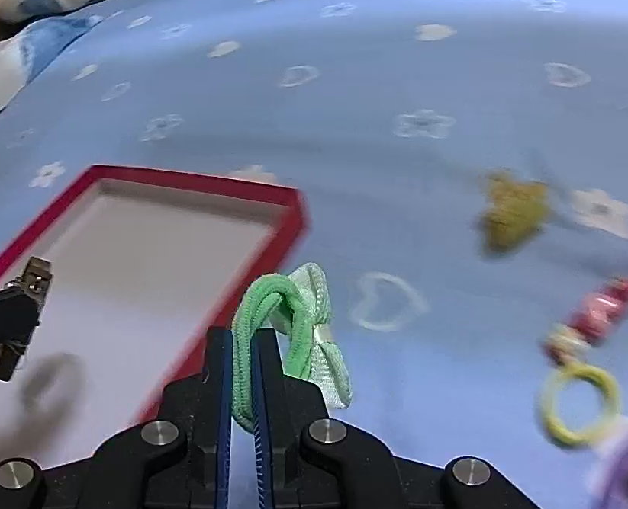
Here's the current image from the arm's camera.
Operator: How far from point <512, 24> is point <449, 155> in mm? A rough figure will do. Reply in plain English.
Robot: About 212 mm apart.
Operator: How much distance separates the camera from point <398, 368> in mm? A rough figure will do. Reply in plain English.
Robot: Estimated at 213 mm.
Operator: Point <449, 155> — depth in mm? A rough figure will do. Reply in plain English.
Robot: Maybe 299 mm.
